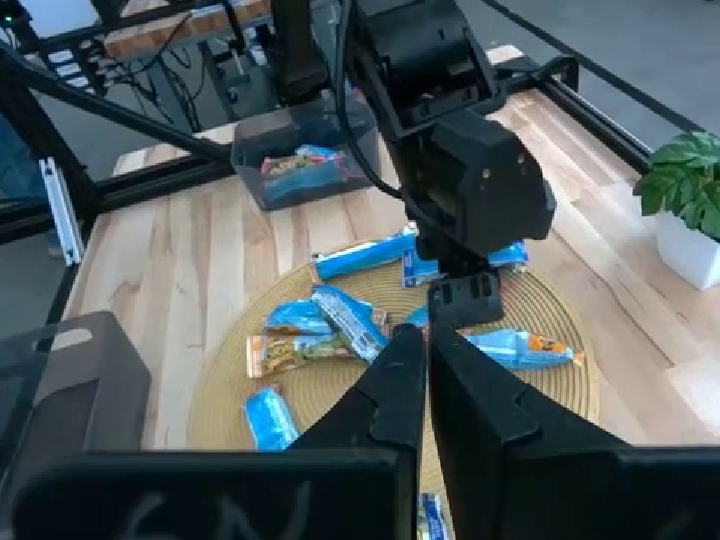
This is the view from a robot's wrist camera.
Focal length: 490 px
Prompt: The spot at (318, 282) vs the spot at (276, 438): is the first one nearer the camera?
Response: no

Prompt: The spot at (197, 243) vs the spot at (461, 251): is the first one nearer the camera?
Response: no

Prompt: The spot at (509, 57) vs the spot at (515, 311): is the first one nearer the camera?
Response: no

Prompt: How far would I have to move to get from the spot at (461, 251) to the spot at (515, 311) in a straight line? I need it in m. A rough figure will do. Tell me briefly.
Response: Approximately 0.11 m.

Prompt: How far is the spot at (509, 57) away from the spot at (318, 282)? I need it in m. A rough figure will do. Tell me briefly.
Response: Somewhere around 0.58 m.

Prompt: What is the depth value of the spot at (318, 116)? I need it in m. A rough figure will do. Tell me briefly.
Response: Its depth is about 0.73 m.

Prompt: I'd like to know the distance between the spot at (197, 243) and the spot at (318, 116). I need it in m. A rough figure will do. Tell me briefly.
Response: Approximately 0.26 m.

